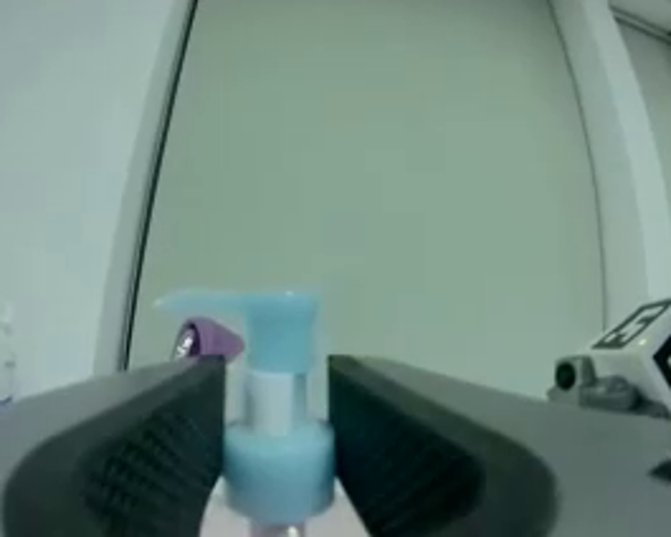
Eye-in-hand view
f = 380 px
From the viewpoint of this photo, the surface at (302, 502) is 102 mm away.
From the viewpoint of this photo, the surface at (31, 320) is 705 mm away.
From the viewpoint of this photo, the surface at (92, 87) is 769 mm away.
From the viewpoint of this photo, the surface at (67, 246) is 735 mm away.
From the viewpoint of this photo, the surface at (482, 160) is 1209 mm away.
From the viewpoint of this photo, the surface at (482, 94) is 1242 mm away.
